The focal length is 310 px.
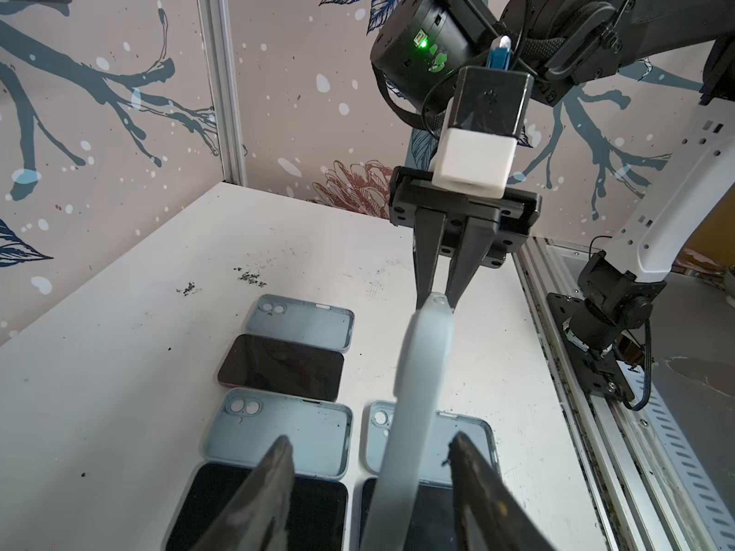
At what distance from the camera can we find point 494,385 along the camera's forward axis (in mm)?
431

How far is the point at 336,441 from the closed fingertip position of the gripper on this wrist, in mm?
282

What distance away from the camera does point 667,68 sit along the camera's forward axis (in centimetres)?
52.9

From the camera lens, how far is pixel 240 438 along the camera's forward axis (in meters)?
0.34

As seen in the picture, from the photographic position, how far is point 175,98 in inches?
23.01

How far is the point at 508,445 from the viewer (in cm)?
37.3

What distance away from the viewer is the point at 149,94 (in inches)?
20.95

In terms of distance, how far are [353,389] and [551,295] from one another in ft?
1.39

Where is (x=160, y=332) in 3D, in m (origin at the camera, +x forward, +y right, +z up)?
(0.422, -0.279, -0.071)

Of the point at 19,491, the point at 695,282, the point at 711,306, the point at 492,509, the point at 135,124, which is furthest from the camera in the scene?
the point at 695,282

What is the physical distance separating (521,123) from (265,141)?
0.73m

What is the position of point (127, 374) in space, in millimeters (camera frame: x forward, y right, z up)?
(373, -285, -110)

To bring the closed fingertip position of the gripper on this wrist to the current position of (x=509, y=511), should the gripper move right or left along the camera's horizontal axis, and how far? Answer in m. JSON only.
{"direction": "right", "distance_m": 0.029}

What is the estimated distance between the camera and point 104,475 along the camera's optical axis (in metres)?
0.30

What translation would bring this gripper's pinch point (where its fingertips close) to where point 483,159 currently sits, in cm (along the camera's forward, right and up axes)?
(3.6, 5.0, 9.5)

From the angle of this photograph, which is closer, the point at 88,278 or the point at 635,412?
the point at 635,412

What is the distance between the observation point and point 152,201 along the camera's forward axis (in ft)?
1.93

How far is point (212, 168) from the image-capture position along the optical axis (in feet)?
2.42

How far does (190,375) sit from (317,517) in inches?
8.50

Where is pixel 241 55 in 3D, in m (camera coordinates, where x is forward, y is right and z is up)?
(0.643, -0.265, 0.431)

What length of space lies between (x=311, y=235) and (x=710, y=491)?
0.67 meters

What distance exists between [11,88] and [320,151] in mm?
483

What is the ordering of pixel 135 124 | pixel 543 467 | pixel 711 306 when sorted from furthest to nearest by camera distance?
pixel 711 306, pixel 135 124, pixel 543 467

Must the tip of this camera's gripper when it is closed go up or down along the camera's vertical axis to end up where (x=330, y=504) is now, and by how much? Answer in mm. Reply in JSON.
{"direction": "down", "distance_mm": 154}

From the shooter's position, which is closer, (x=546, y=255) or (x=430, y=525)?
(x=430, y=525)

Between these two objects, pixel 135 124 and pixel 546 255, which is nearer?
pixel 135 124

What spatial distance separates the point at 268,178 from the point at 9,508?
678 mm
